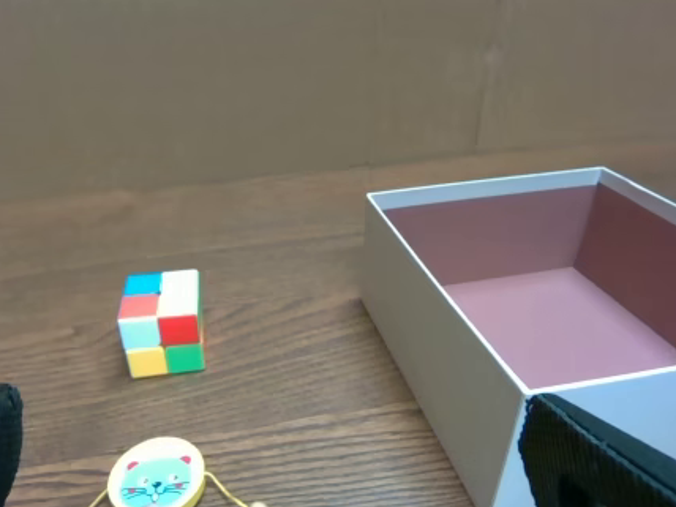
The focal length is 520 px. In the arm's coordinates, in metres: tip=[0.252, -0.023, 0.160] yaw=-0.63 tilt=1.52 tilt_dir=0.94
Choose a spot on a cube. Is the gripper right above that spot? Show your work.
Cube: at (158, 307)
Where the gripper would land: below the picture
Gap right in the picture: about -0.076 m
Gap up in the picture: about 0.192 m
Picture right, in the arm's axes = (cos(yaw), sin(yaw)) = (cos(-0.63), sin(-0.63)) = (0.808, -0.589)
Picture up, in the arm's axes = (-sin(yaw), cos(yaw)) = (0.589, 0.808)
Move = gap right * picture right + gap up * picture up = -0.076 * (0.808, -0.589) + 0.192 * (0.589, 0.808) = (0.052, 0.200) m
Target = tip + move = (0.252, -0.023) + (0.052, 0.200) = (0.304, 0.177) m
Distance to move = sqrt(0.052^2 + 0.200^2) = 0.207 m
Lined up (within 0.02 m)? 0.207 >= 0.02, so no
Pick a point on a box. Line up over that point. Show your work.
Box: at (552, 285)
Where the gripper would land: below the picture
Gap right in the picture: about 0.219 m
Gap up in the picture: about 0.273 m
Picture right, in the arm's axes = (cos(yaw), sin(yaw)) = (cos(-0.63), sin(-0.63)) = (0.808, -0.589)
Picture up, in the arm's axes = (-sin(yaw), cos(yaw)) = (0.589, 0.808)
Move = gap right * picture right + gap up * picture up = 0.219 * (0.808, -0.589) + 0.273 * (0.589, 0.808) = (0.338, 0.092) m
Target = tip + move = (0.252, -0.023) + (0.338, 0.092) = (0.590, 0.069) m
Distance to move = sqrt(0.338^2 + 0.092^2) = 0.350 m
Lined up already (within 0.02 m)? 0.350 >= 0.02, so no
